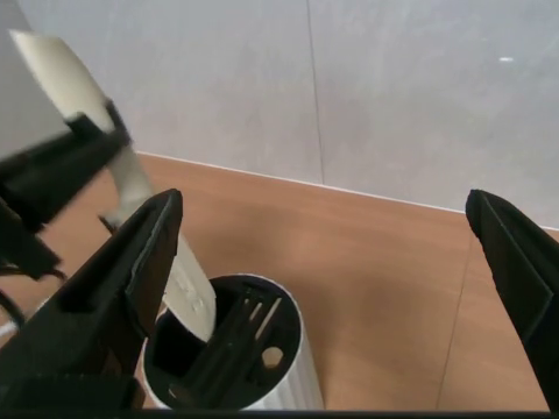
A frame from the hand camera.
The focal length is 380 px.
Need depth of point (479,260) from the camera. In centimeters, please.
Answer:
60.7 cm
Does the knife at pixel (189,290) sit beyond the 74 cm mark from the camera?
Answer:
no
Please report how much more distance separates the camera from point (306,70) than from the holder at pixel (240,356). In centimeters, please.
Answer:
35.5 cm
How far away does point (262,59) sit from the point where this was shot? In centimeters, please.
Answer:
71.3 cm
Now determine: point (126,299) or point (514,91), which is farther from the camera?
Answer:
point (514,91)
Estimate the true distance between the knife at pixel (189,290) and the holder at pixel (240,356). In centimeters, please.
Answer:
7.2 cm
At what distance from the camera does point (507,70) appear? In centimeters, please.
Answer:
52.3 cm
